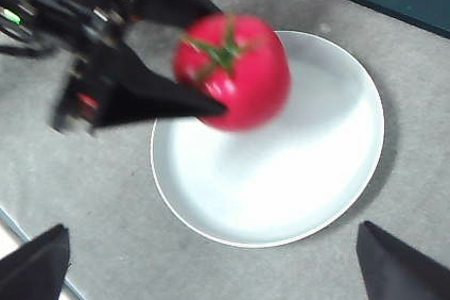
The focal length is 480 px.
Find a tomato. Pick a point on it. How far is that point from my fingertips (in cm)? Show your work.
Where the fingertips would meet: at (217, 238), depth ≈ 12.3 cm
Tomato: at (229, 55), depth ≈ 28.0 cm
Ahead = object depth - fingertip depth = 28.0 - 12.3 = 15.7 cm
Right of the fingertips ≈ 0.9 cm
Down from the fingertips ≈ -6.9 cm
Distance = sqrt(ahead^2 + right^2 + down^2) = sqrt(15.7^2 + 0.9^2 + (-6.9)^2) = 17.2 cm
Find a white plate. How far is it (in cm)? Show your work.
Position in the image: (266, 185)
Edge pixels: (180, 218), (371, 78)
Size in pixels = sqrt((371 - 180)^2 + (218 - 78)^2) = 237 px
True size ≈ 17.9 cm
Distance from the camera = focal length * true size / size in pixels = 480 * 17.9 / 237 = 36.3 cm
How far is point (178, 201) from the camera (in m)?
0.37
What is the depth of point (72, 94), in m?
0.27
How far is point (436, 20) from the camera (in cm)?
37.7
